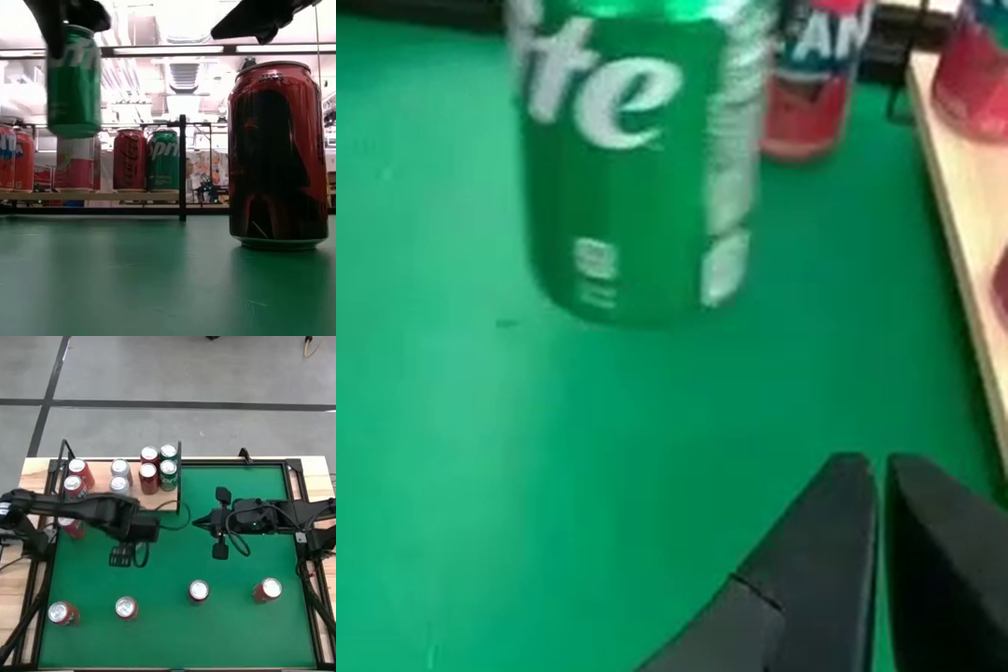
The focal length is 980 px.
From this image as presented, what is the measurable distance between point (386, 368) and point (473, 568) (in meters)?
0.099

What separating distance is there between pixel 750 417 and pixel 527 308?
111mm

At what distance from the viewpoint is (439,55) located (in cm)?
56.4

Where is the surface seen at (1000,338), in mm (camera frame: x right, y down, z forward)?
(141, 1, 405)

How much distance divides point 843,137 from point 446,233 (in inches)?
9.15

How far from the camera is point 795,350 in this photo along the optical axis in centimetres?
44.8

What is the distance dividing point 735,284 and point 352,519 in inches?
6.65

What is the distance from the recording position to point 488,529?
373 mm

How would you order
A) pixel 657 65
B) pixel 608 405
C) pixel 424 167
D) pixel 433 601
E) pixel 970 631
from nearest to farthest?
pixel 970 631 < pixel 657 65 < pixel 433 601 < pixel 608 405 < pixel 424 167

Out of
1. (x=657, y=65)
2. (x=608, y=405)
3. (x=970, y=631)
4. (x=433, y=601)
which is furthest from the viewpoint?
(x=608, y=405)

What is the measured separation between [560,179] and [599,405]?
0.171 metres

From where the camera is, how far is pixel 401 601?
0.352 metres

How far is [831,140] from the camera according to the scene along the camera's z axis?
532 millimetres

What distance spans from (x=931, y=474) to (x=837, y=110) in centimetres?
44.6

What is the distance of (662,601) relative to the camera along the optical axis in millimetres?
360

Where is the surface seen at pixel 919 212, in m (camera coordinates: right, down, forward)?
(0.136, -0.068, 0.523)

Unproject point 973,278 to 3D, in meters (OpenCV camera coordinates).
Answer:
(0.136, -0.026, 0.428)

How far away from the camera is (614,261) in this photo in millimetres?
274

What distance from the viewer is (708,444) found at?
0.408 m

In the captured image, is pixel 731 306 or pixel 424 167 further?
pixel 424 167

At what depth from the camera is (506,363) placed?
425mm

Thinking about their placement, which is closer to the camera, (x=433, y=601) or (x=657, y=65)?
(x=657, y=65)

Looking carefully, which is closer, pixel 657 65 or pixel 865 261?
pixel 657 65
